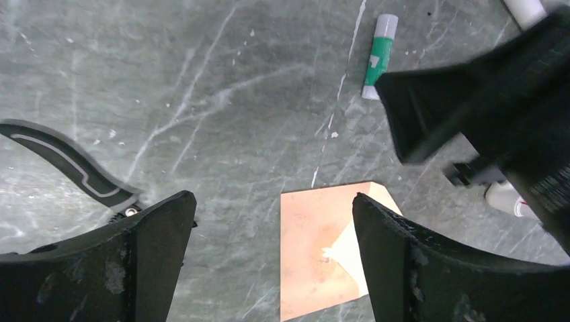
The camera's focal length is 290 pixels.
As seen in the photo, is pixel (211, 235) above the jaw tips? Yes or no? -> No
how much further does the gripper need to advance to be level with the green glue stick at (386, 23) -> 8.0 in
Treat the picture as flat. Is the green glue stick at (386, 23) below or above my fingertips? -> Above
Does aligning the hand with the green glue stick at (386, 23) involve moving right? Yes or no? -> Yes
